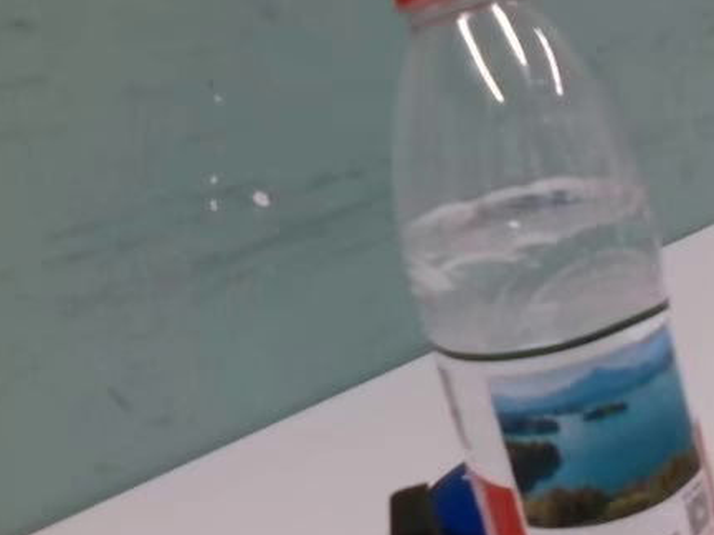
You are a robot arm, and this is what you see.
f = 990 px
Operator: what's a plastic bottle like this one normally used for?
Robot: Holding drinking water
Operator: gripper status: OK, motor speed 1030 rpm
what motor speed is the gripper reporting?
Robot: The motor speed is 1030 rpm.
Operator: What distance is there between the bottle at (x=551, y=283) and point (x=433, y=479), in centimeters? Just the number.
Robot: 24.7
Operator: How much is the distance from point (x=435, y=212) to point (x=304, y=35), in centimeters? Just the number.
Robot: 33.2
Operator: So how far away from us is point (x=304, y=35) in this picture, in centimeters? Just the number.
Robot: 54.2
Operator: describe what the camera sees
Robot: A clear, partly filled plastic bottle with a red cap and a lake scene on its label is tilted in view, with a white surface and a grey-green area behind it.
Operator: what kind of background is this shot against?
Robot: A plain white surface next to a scuffed grey-green one.
